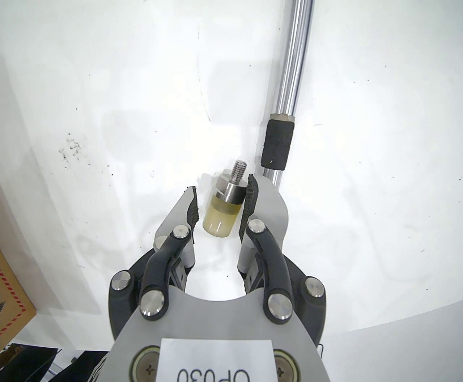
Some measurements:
The range from the camera to the tabletop at (109, 90) is 5.2 in.
Judging from the image, the black foam sleeve at (277, 140) is about 1.3 in long.
The black foam sleeve at (277, 140) measures 0.7 in across.
